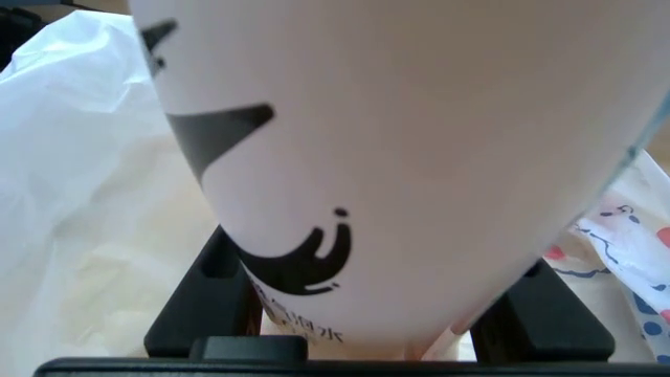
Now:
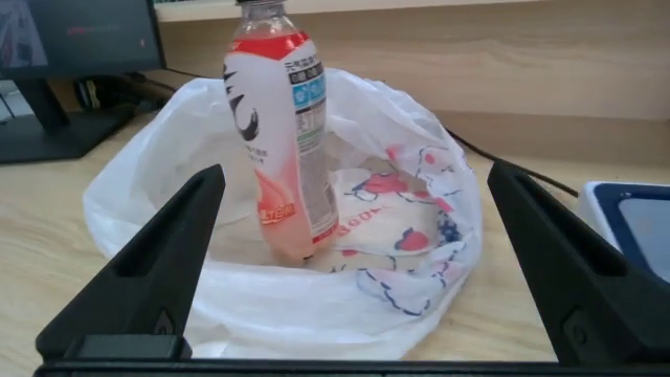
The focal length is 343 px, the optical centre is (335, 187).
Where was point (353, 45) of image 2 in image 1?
out of view
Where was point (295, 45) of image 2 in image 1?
out of view
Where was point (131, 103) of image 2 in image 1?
hidden
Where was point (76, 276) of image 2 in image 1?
out of view
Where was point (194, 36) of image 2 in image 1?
out of view
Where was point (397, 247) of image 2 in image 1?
out of view
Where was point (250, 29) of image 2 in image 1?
out of view
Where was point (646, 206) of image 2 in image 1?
out of view
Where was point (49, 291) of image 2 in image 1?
out of view
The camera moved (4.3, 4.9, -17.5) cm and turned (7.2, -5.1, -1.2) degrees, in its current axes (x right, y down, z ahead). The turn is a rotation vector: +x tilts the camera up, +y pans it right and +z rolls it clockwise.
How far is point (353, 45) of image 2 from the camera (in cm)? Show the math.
Same point in image 1: out of view, so can't triangulate
Estimated depth: about 50.6 cm
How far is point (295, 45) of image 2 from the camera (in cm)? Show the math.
Same point in image 1: out of view, so can't triangulate
Estimated depth: about 19.9 cm
